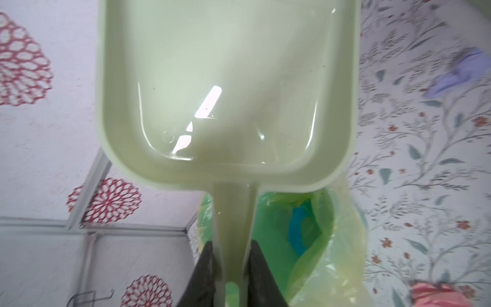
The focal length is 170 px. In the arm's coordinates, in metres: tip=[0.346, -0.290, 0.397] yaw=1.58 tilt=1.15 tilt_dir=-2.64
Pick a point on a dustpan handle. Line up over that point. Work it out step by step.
Dustpan handle: at (234, 251)
Spot straight below the gripper: (320, 248)
Offset right in the image ≈ 0.016 m, after correcting for the viewing angle (in raw pixels, the point is left of the landing spot)
Offset up in the image ≈ 0.001 m
Image right, in the arm's axes = (cos(yaw), sin(yaw)) = (cos(1.58), sin(1.58)) = (-0.009, 1.000)
Image up, in the arm's axes = (-sin(yaw), cos(yaw)) = (-1.000, -0.009)
Move = offset right × image right + offset up × image up = 0.016 × (-0.009, 1.000) + 0.001 × (-1.000, -0.009) = (-0.001, 0.016) m
Target = tip + move = (0.346, -0.290) + (-0.001, 0.016) = (0.345, -0.274) m
Length of the move = √((-0.001)² + 0.016²) = 0.016 m
Lined up before the move (within 0.02 m)? 0.016 < 0.02, so yes
